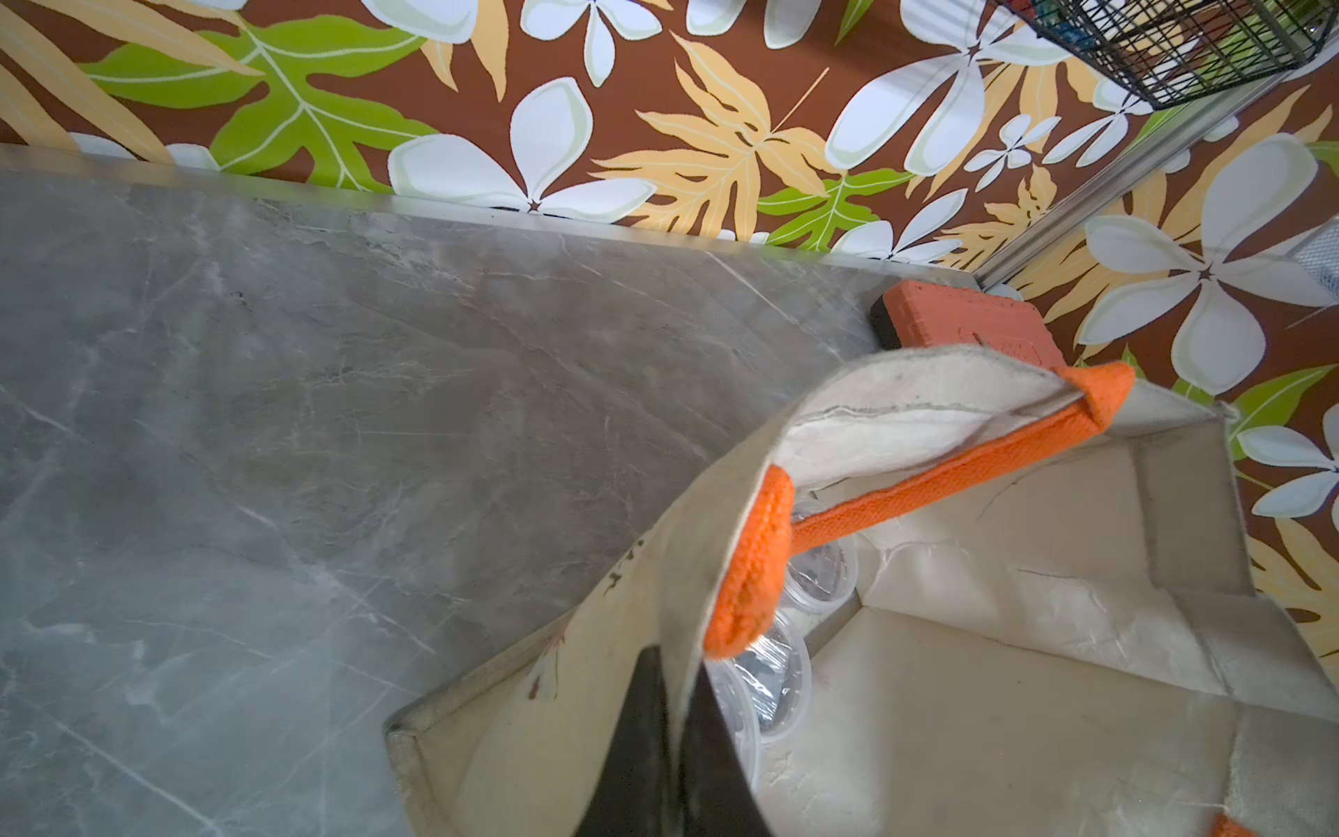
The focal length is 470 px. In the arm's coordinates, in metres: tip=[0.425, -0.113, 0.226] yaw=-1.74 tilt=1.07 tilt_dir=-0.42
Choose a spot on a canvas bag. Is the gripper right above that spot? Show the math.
Canvas bag: at (1062, 678)
Spot straight below the gripper: (515, 705)
Gap right in the picture ≈ 0.269 m
Gap up in the picture ≈ 0.009 m
Picture right, in the arm's axes = (cos(yaw), sin(yaw)) = (cos(-1.74), sin(-1.74)) = (-0.168, -0.986)
Picture up, in the arm's axes = (-sin(yaw), cos(yaw)) = (0.986, -0.168)
Move = gap right × picture right + gap up × picture up = 0.269 × (-0.168, -0.986) + 0.009 × (0.986, -0.168) = (-0.036, -0.267) m
New position = tip + move = (0.425, -0.113) + (-0.036, -0.267) = (0.389, -0.380) m
Length of the move = √((-0.036)² + (-0.267)²) = 0.269 m
Lined up (within 0.02 m)? 0.269 ≥ 0.02, so no
